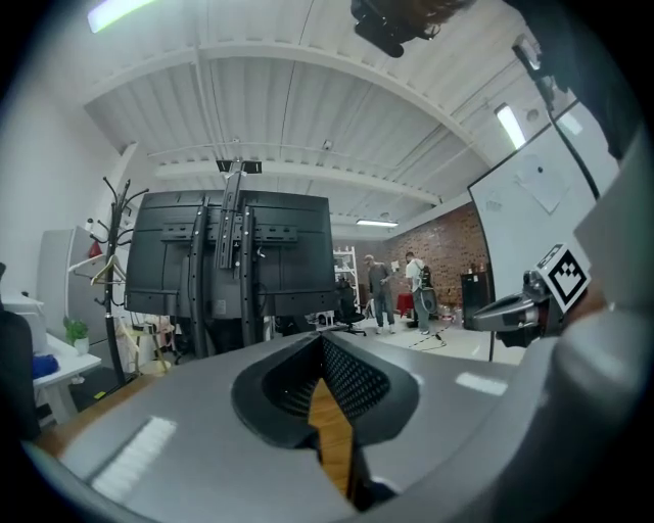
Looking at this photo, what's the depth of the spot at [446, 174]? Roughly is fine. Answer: 218 cm
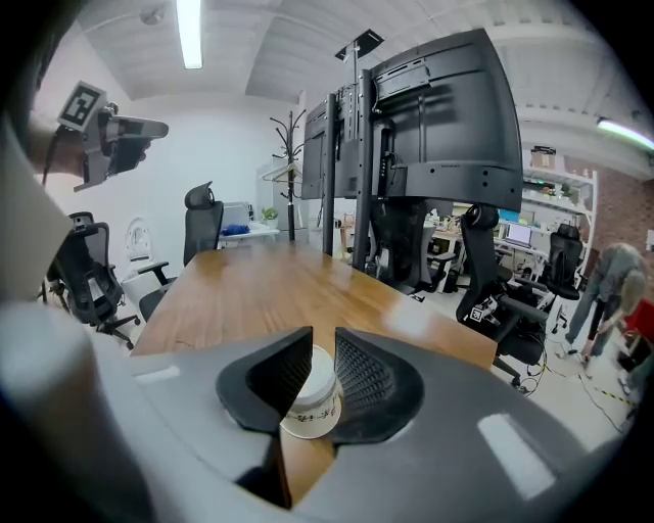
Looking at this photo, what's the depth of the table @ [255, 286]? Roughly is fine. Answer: 39 cm
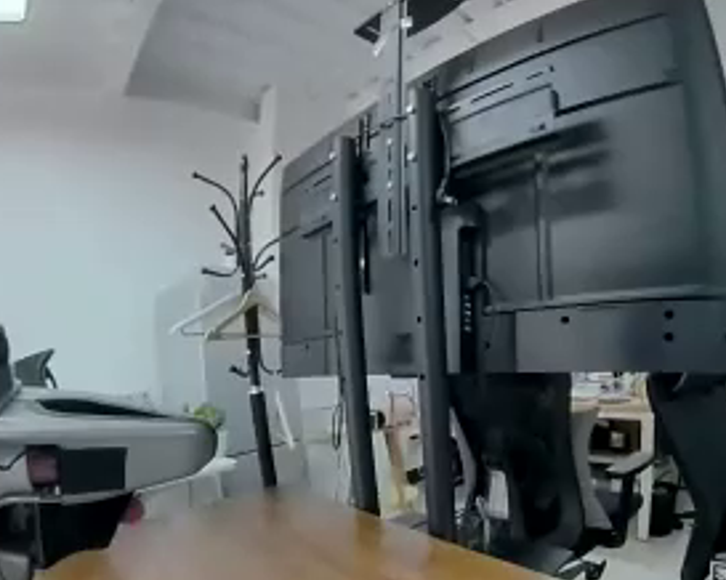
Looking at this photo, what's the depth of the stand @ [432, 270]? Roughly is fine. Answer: 63 cm
